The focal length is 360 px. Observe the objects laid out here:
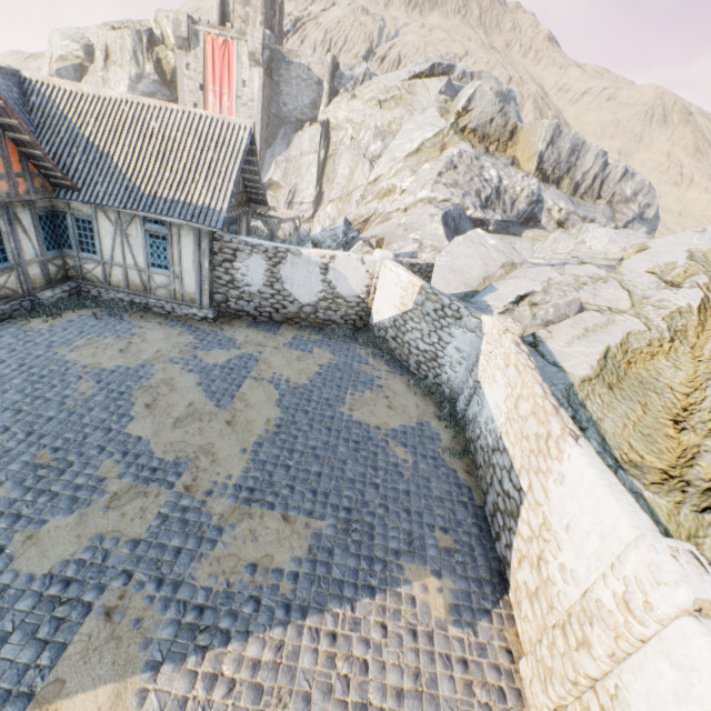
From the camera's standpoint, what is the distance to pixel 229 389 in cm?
980

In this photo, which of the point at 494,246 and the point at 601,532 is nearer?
the point at 601,532

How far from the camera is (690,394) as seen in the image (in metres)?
8.49

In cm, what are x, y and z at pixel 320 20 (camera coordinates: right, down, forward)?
(-676, -6472, 6869)

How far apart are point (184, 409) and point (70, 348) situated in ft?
14.1

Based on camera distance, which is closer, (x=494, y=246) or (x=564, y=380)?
(x=564, y=380)

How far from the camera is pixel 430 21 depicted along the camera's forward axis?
78500 mm

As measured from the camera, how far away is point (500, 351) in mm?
8852

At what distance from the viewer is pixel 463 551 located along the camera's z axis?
690cm

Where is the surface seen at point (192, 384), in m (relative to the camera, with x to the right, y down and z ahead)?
(-4.43, 0.80, 9.67)

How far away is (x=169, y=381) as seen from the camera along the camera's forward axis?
378 inches

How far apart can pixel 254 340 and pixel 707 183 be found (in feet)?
229

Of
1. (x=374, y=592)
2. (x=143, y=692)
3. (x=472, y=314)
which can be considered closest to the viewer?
(x=143, y=692)

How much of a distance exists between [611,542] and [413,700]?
11.1ft

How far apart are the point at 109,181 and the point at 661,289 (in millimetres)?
18156

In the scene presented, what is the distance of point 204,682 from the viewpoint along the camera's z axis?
459 cm

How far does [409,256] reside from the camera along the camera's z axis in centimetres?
1664

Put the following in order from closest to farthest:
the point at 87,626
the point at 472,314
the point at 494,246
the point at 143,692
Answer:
the point at 143,692, the point at 87,626, the point at 472,314, the point at 494,246

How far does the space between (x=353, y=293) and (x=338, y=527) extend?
8938mm

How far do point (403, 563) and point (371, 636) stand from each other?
1.33 metres

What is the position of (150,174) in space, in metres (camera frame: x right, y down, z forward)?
(-6.46, -5.69, 11.20)

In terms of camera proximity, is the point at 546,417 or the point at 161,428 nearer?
the point at 546,417

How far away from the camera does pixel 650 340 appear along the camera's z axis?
9828 millimetres
